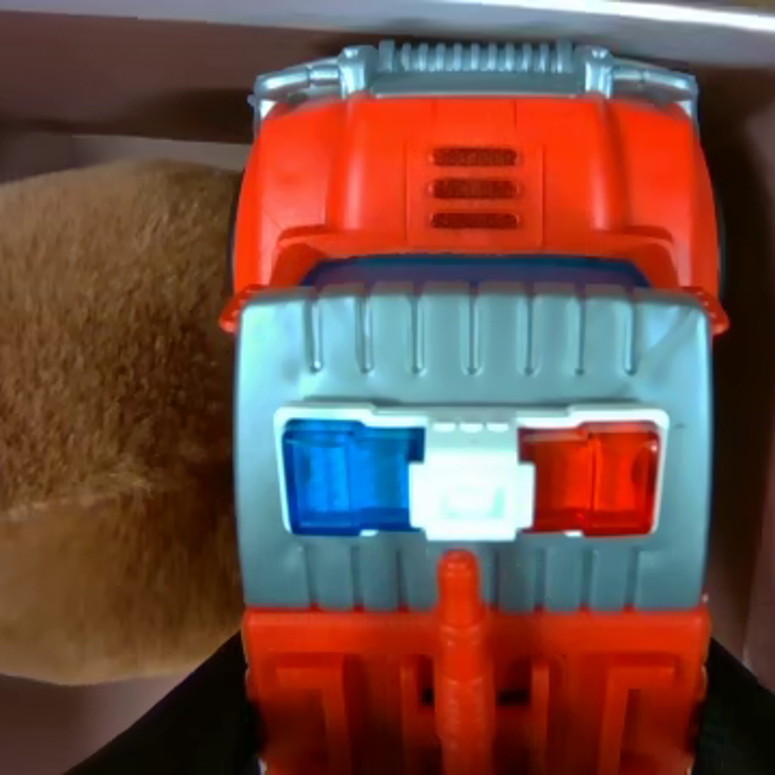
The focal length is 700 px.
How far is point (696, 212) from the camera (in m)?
0.07
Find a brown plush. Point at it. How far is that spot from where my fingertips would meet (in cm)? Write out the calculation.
Where the fingertips would meet: at (474, 641), depth ≈ 9.5 cm
Brown plush: at (24, 347), depth ≈ 9.6 cm
Ahead = object depth - fingertip depth = 9.6 - 9.5 = 0.1 cm
Right of the fingertips ≈ -6.2 cm
Down from the fingertips ≈ -4.0 cm
Straight-line distance = √(ahead² + right² + down²) = √(0.1² + (-6.2)² + (-4.0)²) = 7.4 cm
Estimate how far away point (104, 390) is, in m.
0.10
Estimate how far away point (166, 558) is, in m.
0.10
